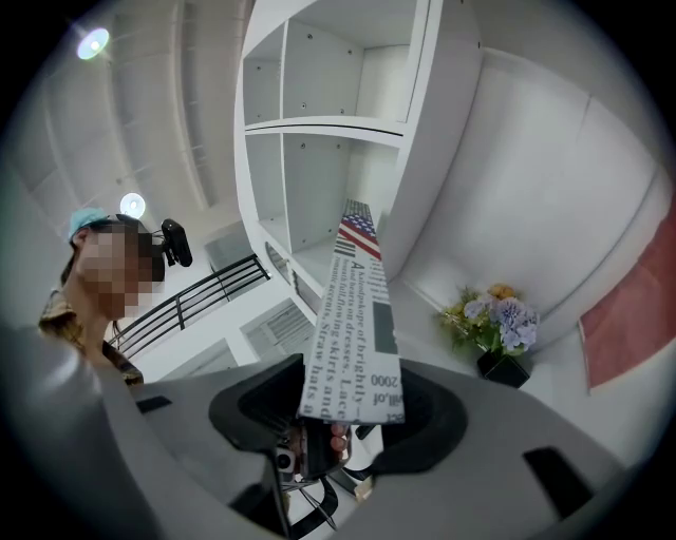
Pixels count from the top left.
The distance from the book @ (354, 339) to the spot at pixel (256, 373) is 0.049 meters.
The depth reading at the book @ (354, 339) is 0.074 meters.
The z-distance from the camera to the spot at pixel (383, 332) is 0.078 meters.
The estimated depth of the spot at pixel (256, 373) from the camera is 0.060 meters.
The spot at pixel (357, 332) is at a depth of 0.076 meters.
